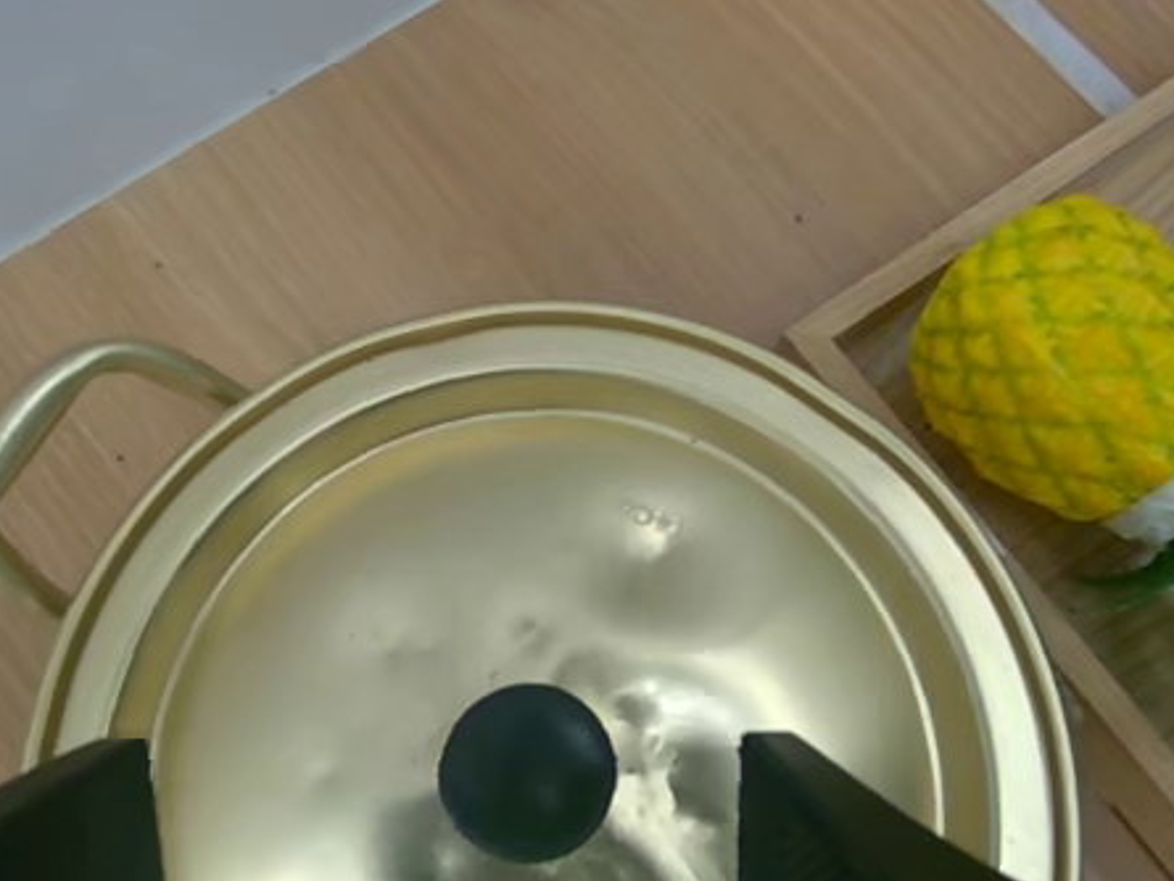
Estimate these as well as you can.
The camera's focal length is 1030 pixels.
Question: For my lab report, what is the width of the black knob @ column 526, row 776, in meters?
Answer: 0.024 m.

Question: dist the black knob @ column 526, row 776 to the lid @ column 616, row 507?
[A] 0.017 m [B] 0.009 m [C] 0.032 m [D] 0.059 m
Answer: [D]

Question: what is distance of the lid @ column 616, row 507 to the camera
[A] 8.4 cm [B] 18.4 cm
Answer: [B]

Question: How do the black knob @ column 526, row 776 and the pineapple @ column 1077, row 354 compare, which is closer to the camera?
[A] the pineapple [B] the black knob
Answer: [B]

